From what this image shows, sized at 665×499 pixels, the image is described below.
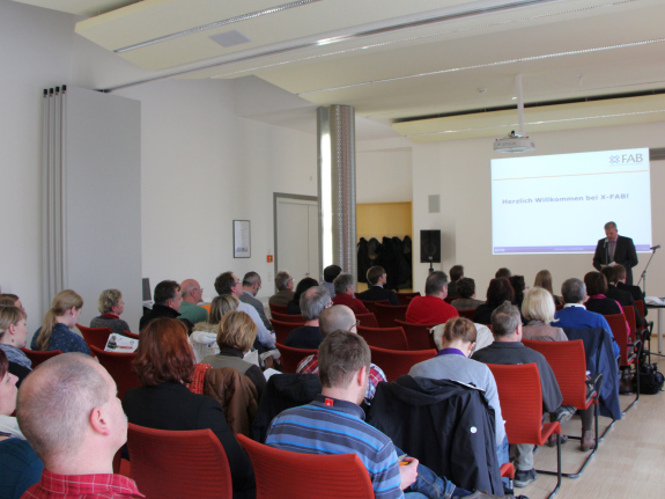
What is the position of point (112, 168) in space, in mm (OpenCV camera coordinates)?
(-2412, -890, 6451)

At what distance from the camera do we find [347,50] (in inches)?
214

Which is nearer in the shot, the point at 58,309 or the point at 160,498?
the point at 160,498

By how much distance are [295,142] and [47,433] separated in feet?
31.2

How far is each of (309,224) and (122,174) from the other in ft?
15.4

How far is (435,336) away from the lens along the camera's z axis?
293cm

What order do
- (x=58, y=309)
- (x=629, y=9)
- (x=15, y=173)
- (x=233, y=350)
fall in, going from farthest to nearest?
(x=15, y=173) → (x=629, y=9) → (x=58, y=309) → (x=233, y=350)

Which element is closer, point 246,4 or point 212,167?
point 246,4

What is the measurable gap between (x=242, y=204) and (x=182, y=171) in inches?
51.7

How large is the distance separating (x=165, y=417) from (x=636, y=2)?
462 centimetres

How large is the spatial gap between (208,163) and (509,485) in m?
6.93

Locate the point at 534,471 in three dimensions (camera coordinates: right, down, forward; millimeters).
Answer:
(1178, 1292, 3420)

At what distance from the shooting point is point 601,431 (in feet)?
14.2

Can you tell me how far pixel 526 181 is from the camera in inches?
381

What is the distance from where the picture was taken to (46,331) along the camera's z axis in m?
3.81

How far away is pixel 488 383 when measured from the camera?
8.26 feet

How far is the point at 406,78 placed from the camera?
679 centimetres

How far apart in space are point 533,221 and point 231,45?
622 centimetres

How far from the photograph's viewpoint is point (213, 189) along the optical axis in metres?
8.57

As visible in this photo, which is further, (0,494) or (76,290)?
(76,290)

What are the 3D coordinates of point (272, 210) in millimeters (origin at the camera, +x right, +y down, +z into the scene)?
(-998, -654, 9744)

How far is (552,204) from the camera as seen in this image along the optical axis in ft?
31.0

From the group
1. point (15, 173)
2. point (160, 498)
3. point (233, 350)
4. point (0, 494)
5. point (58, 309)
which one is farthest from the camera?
point (15, 173)
